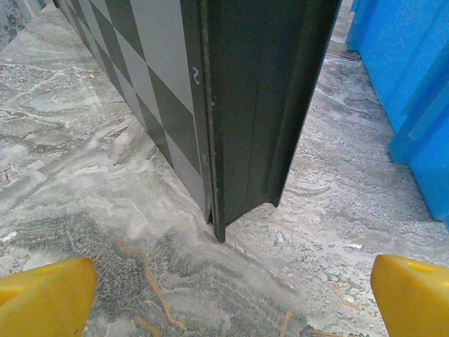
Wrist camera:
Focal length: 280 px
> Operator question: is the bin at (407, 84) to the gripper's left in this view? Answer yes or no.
No.
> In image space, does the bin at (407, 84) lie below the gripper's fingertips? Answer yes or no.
No.
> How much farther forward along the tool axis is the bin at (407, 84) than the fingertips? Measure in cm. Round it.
12 cm.
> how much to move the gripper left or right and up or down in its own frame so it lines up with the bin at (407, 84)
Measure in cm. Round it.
11 cm right, then 4 cm up.
